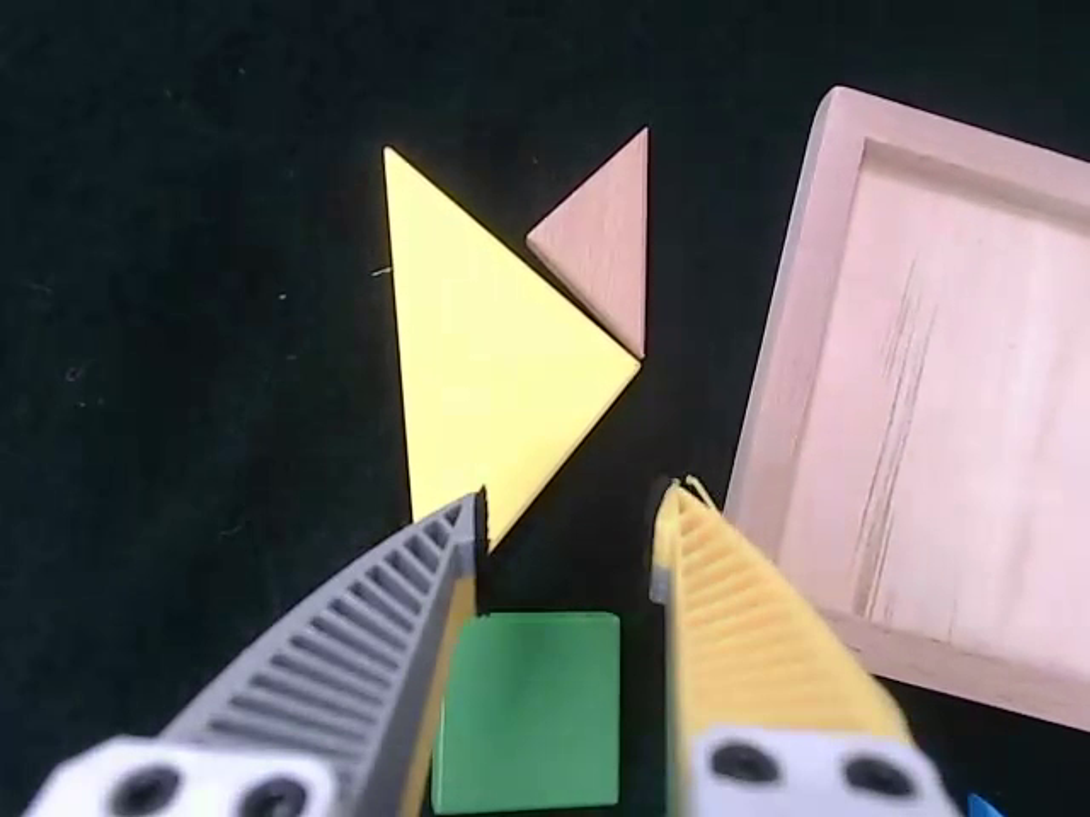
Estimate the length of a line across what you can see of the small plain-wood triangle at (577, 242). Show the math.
Real size ≈ 2.5 cm
Edges: (528, 242), (646, 244)
Size in the image = √((646 − 528)² + (244 − 242)²) = 118 px
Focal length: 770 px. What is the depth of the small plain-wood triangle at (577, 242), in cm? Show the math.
Depth = focal length × real size / size in the image = 770 × 2.5 / 118 = 16.3 cm
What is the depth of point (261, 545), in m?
0.152
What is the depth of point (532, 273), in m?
0.158
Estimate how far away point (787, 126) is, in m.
0.171
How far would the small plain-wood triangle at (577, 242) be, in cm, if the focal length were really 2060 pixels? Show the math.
Depth = focal length × real size / size in the image = 2060 × 2.5 / 118 = 43.6 cm
